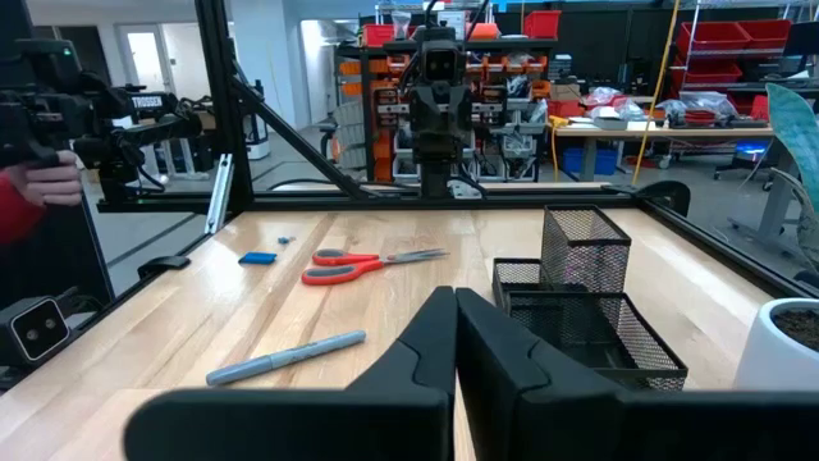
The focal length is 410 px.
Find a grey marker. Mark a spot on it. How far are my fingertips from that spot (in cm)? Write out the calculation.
Where the fingertips would meet: pixel (452, 303), depth ≈ 10.9 cm
Grey marker: pixel (262, 364), depth ≈ 34.8 cm
Forward = object depth − fingertip depth = 34.8 − 10.9 = 23.9 cm
Right of the fingertips ≈ -13.7 cm
Down from the fingertips ≈ 9.3 cm
Straight-line distance = √(forward² + right² + down²) = √(23.9² + (-13.7)² + 9.3²) = 29.1 cm
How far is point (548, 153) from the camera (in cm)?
323.2
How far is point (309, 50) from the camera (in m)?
5.16
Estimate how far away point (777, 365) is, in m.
0.27
